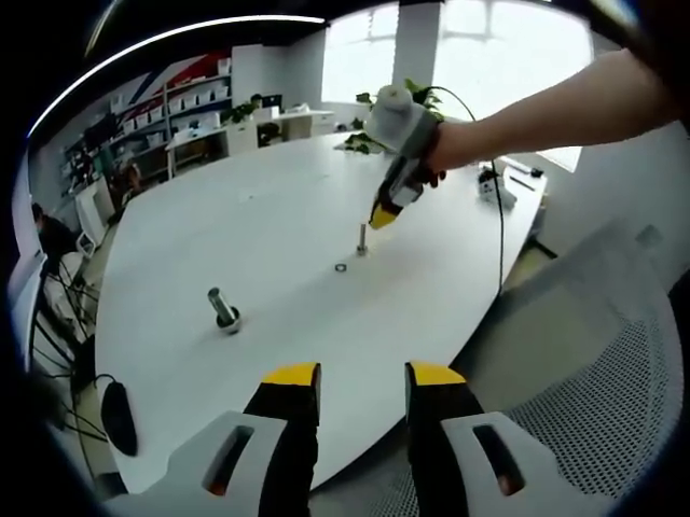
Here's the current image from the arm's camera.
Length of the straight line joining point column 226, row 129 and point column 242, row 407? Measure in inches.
117.1 inches
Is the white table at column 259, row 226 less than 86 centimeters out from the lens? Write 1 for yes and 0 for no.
1
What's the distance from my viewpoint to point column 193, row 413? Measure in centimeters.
16.9 centimeters
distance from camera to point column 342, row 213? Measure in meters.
0.500 meters
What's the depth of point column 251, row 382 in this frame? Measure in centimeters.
21.7 centimeters
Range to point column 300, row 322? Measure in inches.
11.3 inches
